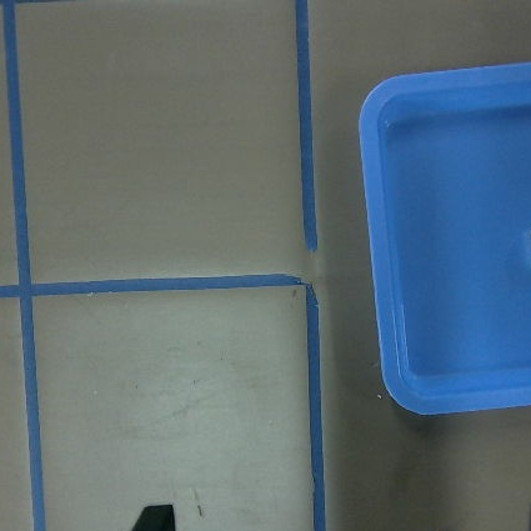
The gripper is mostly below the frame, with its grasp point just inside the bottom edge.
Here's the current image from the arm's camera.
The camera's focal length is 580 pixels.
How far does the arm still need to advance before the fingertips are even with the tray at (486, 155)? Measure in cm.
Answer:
About 33.9 cm.
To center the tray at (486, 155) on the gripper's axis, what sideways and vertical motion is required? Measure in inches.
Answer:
Right 5.1 in and up 5.6 in.
